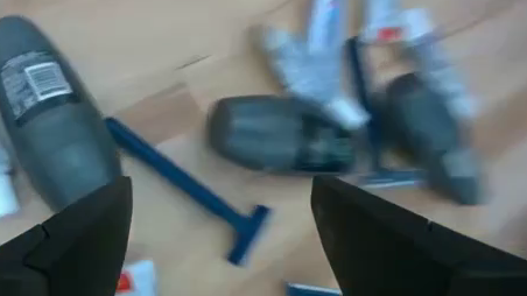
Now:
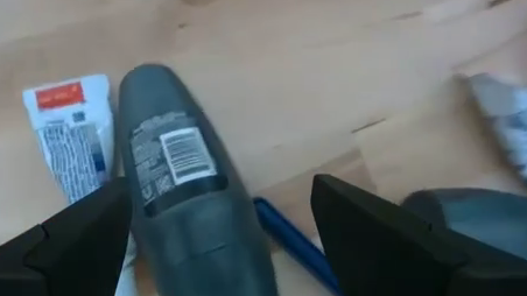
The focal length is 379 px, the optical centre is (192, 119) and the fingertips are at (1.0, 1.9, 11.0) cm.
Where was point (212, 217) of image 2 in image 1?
[69, 121]
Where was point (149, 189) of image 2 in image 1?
[18, 107]
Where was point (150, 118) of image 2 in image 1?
[16, 56]
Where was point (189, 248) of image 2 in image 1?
[53, 145]
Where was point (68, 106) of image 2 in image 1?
out of view
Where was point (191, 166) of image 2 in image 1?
[51, 87]
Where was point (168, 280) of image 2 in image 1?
[38, 170]
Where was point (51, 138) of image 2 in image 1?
out of view
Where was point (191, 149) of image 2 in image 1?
[51, 76]
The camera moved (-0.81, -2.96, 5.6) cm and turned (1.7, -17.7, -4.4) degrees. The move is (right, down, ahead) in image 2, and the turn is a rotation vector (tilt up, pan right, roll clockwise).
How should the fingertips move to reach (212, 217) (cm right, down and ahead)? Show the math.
Same point in image 1: (69, 121)
Lens distortion: small
Without the rotation = (69, 121) rotated by (-1.7, 17.7, 4.4) degrees = (190, 127)
Shift in y = 127 - 217 = -90 px
Pixels from centre = 127 - 119 = 8 px
Depth = (focal length · move down - pixels from centre · move ahead) / shift = (379 · (-2.96) - 8 · 5.6) / (-90) = (-1121.84 - 44.8) / (-90) = -1166.64 / (-90) = 13.0 cm
Right of the camera = (x - centre x) · depth / focal length = (212 - 192) · 13.0 / 379 = 0.7 cm
Down from the camera = (y - centre y) · depth / focal length = (217 - 119) · 13.0 / 379 = 3.4 cm
Offset = (right, down, depth) - fingertips = (0.7, 3.4, 13.0) - (1.0, 1.9, 11.0) = (-0.3, 1.5, 2.0) cm
Is that point where the fingertips would close? no
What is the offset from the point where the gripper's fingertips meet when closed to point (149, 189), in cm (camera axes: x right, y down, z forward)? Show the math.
Same point in image 1: (18, 107)
Lens distortion: small
Without the rotation = (18, 107) rotated by (-1.7, 17.7, 4.4) degrees = (147, 111)
Shift in y = 111 - 189 = -78 px
Pixels from centre = 111 - 119 = -8 px
Depth = (focal length · move down - pixels from centre · move ahead) / shift = (379 · (-2.96) - (-8) · 5.6) / (-78) = (-1121.84 - (-44.8)) / (-78) = -1077.04 / (-78) = 13.8 cm
Right of the camera = (x - centre x) · depth / focal length = (149 - 192) · 13.8 / 379 = -1.6 cm
Down from the camera = (y - centre y) · depth / focal length = (189 - 119) · 13.8 / 379 = 2.5 cm
Offset = (right, down, depth) - fingertips = (-1.6, 2.5, 13.8) - (1.0, 1.9, 11.0) = (-2.6, 0.6, 2.8) cm
Is that point where the fingertips would close? no
